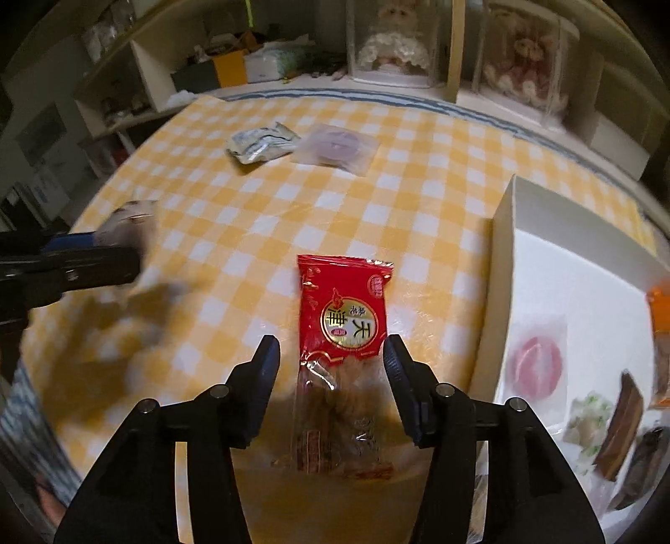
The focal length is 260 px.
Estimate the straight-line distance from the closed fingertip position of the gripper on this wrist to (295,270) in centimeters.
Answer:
5.6

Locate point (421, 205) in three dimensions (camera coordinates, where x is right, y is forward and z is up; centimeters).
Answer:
(6.8, 17.7, 5.1)

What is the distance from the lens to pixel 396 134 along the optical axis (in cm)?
21.7

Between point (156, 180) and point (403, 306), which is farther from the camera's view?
point (156, 180)

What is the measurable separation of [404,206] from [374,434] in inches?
5.94

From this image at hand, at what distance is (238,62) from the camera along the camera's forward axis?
354 millimetres

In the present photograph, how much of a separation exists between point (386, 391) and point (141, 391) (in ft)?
0.53

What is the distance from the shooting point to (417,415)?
6.9cm

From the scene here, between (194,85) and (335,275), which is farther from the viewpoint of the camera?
(194,85)

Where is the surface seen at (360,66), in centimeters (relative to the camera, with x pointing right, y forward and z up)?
(5.0, 30.5, 32.7)

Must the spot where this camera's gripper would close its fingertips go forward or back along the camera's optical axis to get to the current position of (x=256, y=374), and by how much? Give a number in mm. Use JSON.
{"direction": "back", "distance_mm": 44}

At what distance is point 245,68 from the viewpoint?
1.193ft

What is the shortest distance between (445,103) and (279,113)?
0.21 metres

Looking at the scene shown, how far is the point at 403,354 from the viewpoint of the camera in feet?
0.32

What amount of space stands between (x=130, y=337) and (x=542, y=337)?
28.8 centimetres

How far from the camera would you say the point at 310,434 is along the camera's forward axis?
0.11 metres

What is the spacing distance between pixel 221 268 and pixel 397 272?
0.388 ft

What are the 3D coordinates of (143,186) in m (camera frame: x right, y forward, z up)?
(-0.215, 0.230, 0.103)

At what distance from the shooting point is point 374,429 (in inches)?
4.39

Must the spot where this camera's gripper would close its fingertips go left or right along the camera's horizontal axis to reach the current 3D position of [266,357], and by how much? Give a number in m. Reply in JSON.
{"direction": "left", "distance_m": 0.026}

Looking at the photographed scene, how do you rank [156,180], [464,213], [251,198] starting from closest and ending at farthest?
[464,213], [251,198], [156,180]

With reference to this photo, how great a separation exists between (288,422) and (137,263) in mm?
112

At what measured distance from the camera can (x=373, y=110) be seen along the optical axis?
0.792 ft

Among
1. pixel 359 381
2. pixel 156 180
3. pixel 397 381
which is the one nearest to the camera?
pixel 397 381

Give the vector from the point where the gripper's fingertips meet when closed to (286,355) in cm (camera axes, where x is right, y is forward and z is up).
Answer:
(-2.5, 0.9, -0.9)

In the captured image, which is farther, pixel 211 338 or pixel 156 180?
pixel 156 180

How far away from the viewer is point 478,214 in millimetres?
167
